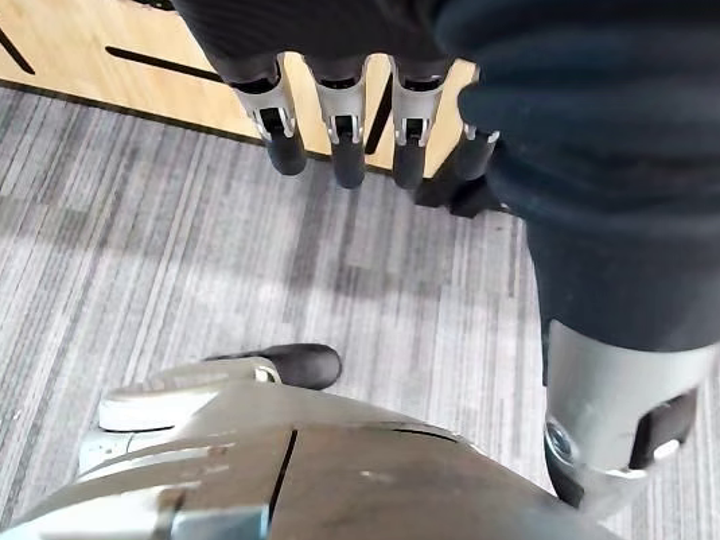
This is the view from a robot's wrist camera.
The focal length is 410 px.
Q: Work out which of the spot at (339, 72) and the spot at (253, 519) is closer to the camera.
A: spot at (253, 519)
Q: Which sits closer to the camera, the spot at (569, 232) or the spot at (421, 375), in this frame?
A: spot at (569, 232)
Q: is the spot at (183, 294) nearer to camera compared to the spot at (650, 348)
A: no
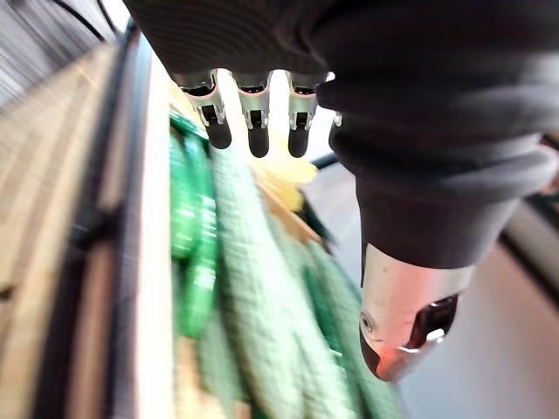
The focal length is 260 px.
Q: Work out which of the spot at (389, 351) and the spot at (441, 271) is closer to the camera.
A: spot at (441, 271)
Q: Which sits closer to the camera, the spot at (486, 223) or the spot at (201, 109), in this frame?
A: spot at (486, 223)
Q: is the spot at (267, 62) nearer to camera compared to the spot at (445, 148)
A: no
